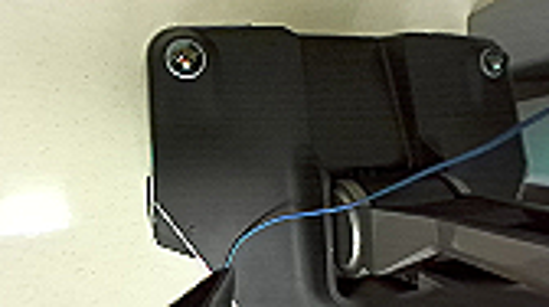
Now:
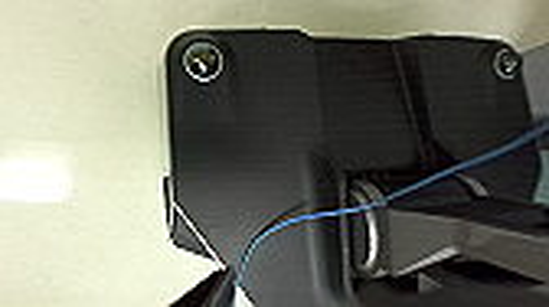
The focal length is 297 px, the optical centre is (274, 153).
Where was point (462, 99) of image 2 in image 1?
[448, 97]
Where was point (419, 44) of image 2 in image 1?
[407, 41]
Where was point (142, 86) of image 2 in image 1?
[128, 84]
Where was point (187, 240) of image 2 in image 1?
[171, 239]
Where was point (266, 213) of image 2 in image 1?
[250, 213]
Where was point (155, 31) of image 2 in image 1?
[141, 27]
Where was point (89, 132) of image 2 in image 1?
[74, 130]
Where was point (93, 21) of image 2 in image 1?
[77, 17]
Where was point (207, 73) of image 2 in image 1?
[190, 70]
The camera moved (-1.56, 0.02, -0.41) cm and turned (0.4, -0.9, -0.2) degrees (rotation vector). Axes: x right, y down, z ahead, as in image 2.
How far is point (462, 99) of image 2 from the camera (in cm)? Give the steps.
In image 1: (448, 97)
Lens distortion: small
With the camera's turn undone = (448, 97) rotated by (-0.4, 0.9, 0.2) degrees = (454, 99)
Disparity in x = 454 − 462 = -8 px, too small to triangulate
Depth ≈ 51.3 cm
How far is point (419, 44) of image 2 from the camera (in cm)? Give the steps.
In image 1: (407, 41)
Lens distortion: small
With the camera's turn undone = (407, 41) rotated by (-0.4, 0.9, 0.2) degrees = (413, 43)
Disparity in x = 413 − 419 = -6 px, too small to triangulate
Depth ≈ 50.8 cm
